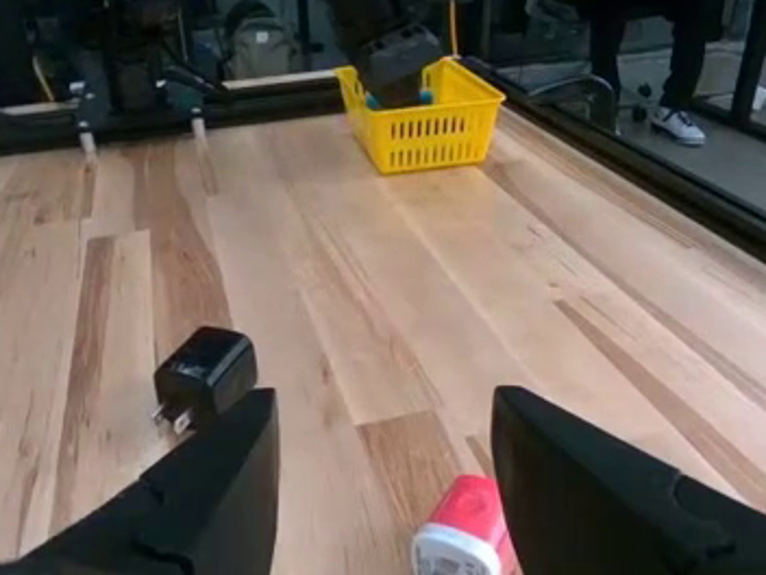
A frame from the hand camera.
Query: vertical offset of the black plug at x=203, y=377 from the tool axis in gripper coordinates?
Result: down 8.7 cm
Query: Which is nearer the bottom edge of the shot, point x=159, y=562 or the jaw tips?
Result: point x=159, y=562
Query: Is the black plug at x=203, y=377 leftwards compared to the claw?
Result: yes
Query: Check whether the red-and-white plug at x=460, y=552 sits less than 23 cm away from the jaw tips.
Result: yes
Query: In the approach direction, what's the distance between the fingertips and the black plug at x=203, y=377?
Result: 18.0 cm
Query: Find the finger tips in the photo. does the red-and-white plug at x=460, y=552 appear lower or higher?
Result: lower
